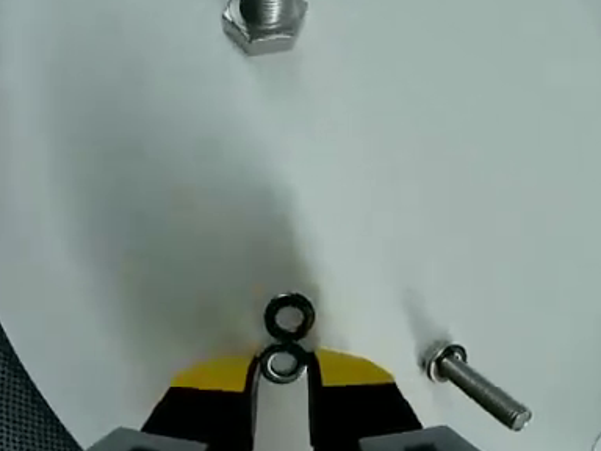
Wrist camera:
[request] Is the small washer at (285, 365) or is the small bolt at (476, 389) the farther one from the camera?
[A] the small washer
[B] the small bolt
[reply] A
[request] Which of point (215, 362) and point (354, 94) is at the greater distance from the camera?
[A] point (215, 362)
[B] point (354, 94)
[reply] B
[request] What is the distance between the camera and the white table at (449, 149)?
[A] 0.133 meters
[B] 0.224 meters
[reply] A
